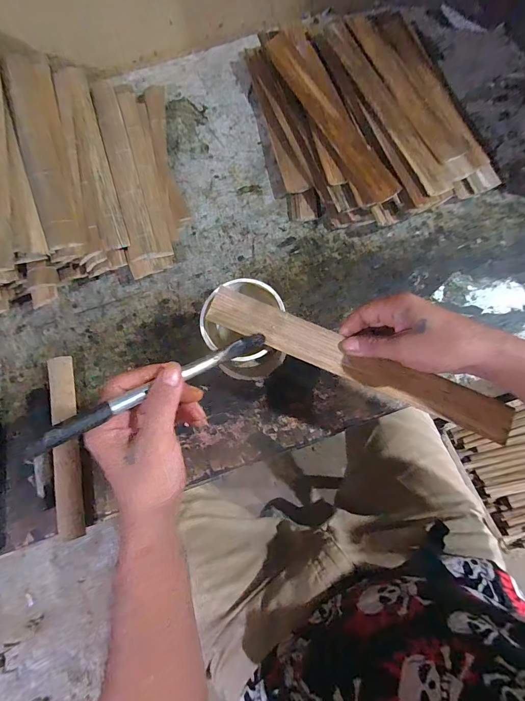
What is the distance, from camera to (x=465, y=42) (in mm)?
613

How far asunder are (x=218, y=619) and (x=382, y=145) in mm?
692

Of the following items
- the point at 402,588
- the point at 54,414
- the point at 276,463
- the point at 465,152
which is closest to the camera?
the point at 402,588

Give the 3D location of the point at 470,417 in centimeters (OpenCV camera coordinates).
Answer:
(21.5, 6.9, 34.8)

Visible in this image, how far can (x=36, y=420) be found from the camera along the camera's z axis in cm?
45.0

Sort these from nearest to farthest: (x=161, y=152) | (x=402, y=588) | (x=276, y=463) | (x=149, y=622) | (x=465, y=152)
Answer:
1. (x=149, y=622)
2. (x=402, y=588)
3. (x=465, y=152)
4. (x=161, y=152)
5. (x=276, y=463)

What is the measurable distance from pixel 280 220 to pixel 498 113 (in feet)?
1.369

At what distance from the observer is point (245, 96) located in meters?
0.610

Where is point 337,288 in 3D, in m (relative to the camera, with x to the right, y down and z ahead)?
(0.113, -0.093, 0.504)

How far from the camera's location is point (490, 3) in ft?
2.098

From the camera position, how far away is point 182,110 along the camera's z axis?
0.602m

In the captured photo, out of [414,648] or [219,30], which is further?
[219,30]

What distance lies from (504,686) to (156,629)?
0.766 feet

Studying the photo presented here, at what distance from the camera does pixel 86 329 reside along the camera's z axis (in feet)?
1.637

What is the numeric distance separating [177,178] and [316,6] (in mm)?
444

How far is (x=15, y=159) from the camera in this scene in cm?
46.3

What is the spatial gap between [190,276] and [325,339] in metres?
0.259

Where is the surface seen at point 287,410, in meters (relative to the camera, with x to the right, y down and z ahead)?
(0.034, 0.082, 0.461)

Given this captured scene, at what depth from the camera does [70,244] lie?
1.491 feet

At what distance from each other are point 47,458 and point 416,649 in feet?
1.437

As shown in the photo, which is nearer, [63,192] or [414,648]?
[414,648]

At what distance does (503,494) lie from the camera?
0.792 meters
